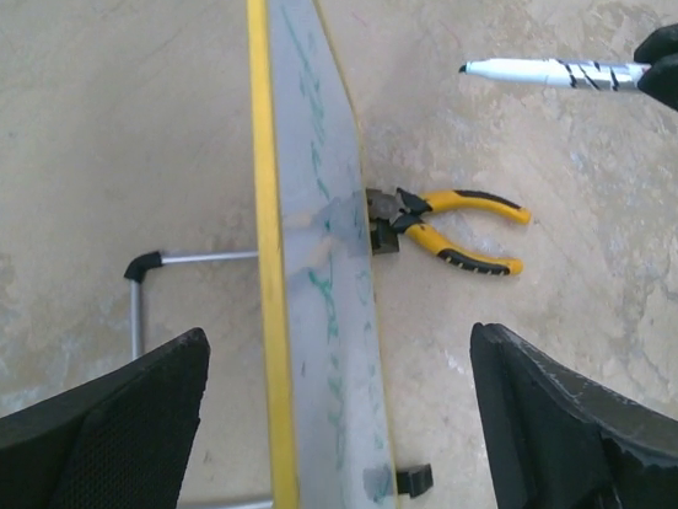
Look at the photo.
**The marker at <548, 73> and the spot at <598, 153>: how much farther off is the second one?**
Roughly 8.6 inches.

**Checking: how far is the spot at <172, 87> from the marker at <548, 73>?**
approx 10.7 inches

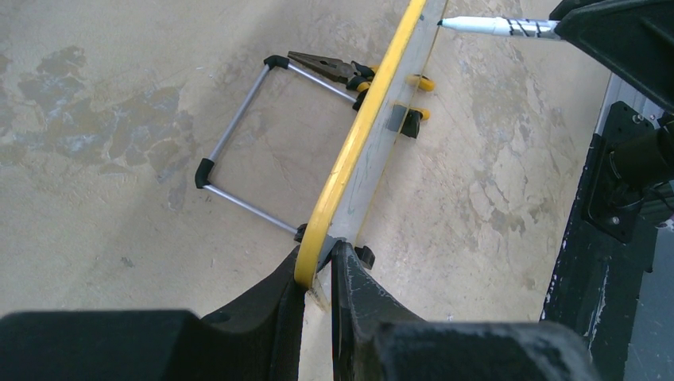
**The spot at <73, 135> and the spot at <496, 91>: how much farther off is the second one?**
Roughly 5.8 inches.

**Checking: how far is the spot at <294, 289> from the spot at <234, 172>?**
approx 8.9 inches

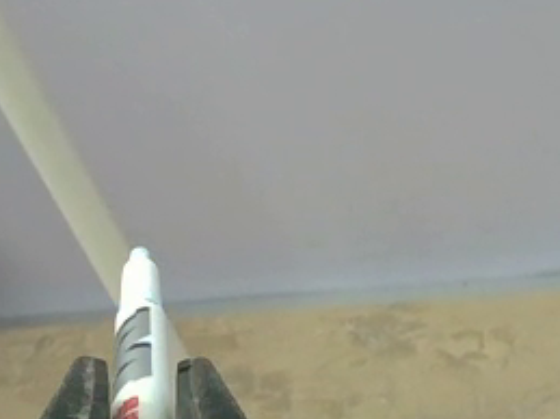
**Checking: how far is the spot at <450, 376> from the spot at <290, 98>?**
approx 9.6 inches

